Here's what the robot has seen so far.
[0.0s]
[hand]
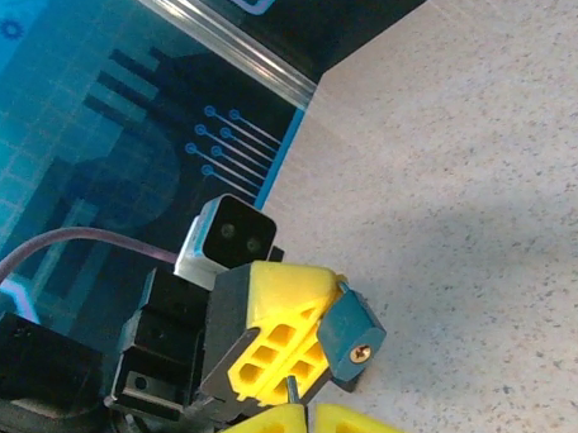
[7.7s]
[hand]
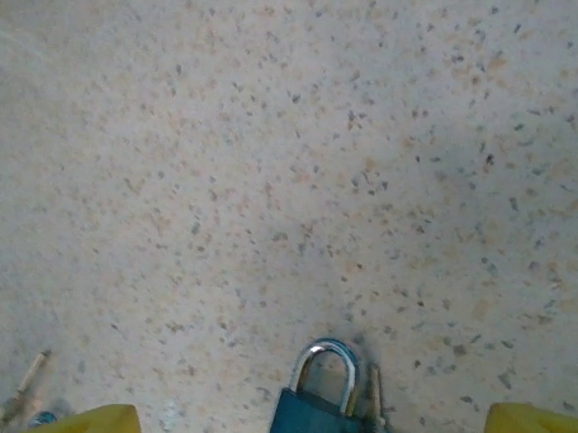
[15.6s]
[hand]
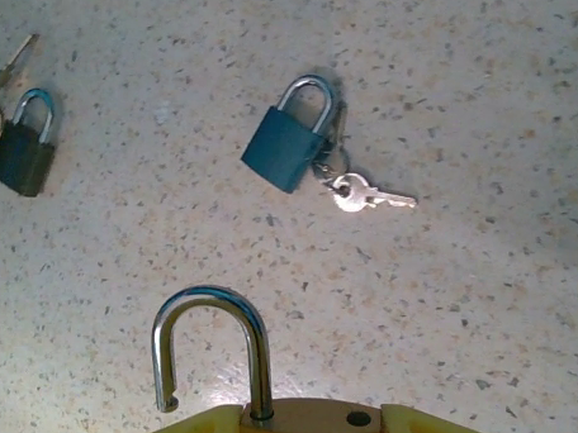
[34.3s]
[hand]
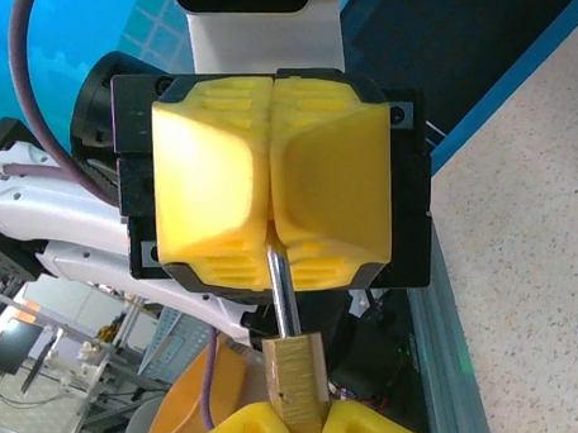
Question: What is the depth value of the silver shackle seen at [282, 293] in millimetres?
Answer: Looks like 88mm.

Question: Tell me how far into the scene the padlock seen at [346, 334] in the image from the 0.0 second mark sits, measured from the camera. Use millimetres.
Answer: 175mm from the camera.

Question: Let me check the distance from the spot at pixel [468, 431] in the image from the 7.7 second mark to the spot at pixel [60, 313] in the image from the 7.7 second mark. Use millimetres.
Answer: My estimate is 200mm.

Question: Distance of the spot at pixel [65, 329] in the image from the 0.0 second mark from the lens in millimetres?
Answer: 709mm.

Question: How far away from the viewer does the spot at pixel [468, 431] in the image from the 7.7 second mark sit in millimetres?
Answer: Roughly 113mm.

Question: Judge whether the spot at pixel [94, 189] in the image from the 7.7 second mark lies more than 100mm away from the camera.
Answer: yes

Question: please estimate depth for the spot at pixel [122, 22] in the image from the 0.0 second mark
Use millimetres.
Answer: Its depth is about 797mm.

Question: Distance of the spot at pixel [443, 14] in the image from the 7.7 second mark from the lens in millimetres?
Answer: That's 153mm.

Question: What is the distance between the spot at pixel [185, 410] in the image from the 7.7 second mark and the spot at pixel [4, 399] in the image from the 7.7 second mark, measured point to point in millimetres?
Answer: Roughly 139mm in a straight line.

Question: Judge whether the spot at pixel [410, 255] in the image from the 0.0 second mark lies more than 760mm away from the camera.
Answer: no

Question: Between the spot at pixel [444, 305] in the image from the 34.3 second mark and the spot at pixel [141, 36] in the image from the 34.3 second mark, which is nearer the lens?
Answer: That's the spot at pixel [444, 305] in the image from the 34.3 second mark.

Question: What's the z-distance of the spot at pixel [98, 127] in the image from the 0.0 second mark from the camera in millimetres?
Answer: About 762mm from the camera.

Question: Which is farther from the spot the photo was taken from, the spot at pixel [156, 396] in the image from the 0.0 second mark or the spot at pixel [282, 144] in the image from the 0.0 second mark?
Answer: Farther: the spot at pixel [282, 144] in the image from the 0.0 second mark

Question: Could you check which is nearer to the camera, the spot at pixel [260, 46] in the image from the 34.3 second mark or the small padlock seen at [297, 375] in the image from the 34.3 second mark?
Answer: It's the small padlock seen at [297, 375] in the image from the 34.3 second mark.

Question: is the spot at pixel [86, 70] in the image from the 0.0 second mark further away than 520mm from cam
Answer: yes

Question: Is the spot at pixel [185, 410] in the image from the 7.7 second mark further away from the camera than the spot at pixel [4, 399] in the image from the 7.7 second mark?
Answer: no

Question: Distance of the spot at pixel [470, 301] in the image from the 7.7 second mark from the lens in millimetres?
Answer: Roughly 122mm.

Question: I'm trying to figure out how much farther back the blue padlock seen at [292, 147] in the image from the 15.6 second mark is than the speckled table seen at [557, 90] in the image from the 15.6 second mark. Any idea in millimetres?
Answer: 29mm more distance.

